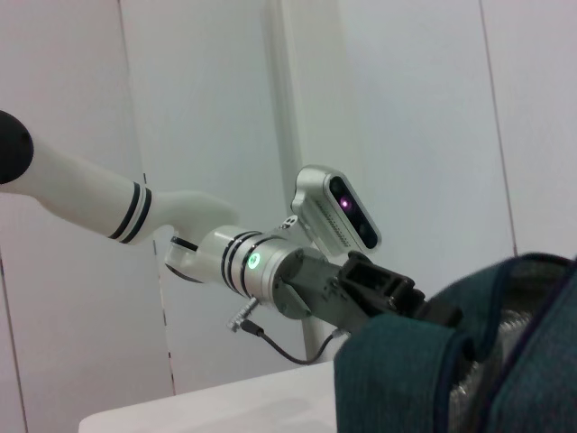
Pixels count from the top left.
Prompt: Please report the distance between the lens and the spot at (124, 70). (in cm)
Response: 153.6 cm

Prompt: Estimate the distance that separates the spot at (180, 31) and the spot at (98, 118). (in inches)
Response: 13.2 in

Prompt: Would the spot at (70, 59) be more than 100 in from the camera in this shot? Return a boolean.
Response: false

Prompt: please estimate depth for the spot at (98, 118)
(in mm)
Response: 1529 mm

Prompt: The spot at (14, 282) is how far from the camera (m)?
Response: 1.482 m

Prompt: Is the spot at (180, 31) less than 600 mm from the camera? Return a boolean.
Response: false

